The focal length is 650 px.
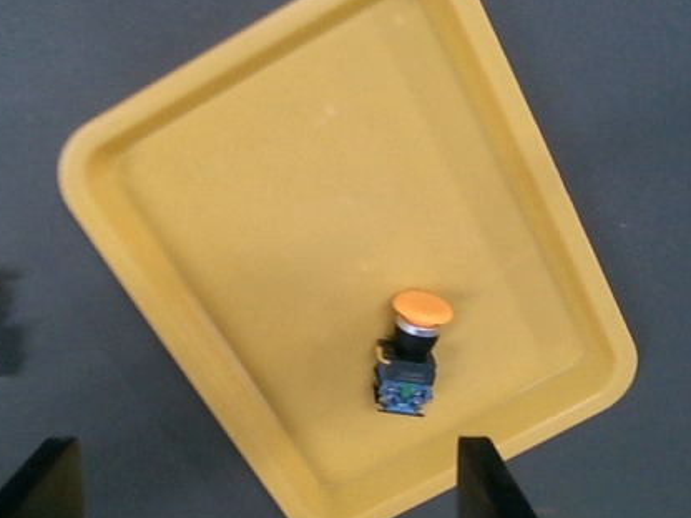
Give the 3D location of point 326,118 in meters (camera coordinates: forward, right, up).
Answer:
(0.398, -0.012, 0.088)

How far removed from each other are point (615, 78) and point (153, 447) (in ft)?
1.315

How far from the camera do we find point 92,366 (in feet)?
1.430

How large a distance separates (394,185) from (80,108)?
0.202m

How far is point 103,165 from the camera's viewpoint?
380mm

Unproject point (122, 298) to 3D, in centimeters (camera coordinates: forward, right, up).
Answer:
(42.3, -15.0, -2.6)

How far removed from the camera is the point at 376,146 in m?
0.407

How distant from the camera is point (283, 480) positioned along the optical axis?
0.444 metres

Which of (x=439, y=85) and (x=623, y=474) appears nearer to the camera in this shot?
(x=439, y=85)

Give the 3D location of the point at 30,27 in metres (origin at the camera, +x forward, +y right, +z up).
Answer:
(0.363, -0.187, 0.138)

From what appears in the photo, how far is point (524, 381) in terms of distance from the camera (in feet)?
1.555

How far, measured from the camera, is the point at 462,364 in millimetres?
464

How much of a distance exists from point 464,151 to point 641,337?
0.636 feet

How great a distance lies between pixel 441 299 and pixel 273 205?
128 mm

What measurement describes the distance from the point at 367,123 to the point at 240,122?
80 mm

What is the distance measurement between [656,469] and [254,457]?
0.310 meters

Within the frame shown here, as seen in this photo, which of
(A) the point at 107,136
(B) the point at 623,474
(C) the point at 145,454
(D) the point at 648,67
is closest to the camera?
(A) the point at 107,136

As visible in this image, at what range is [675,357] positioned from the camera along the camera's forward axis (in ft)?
1.588

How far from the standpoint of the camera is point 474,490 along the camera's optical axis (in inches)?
5.40

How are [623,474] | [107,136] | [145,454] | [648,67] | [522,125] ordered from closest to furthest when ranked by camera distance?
1. [107,136]
2. [522,125]
3. [648,67]
4. [145,454]
5. [623,474]

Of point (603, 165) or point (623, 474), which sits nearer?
point (603, 165)

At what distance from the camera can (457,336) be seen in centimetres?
45.7

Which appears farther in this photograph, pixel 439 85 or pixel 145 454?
pixel 145 454
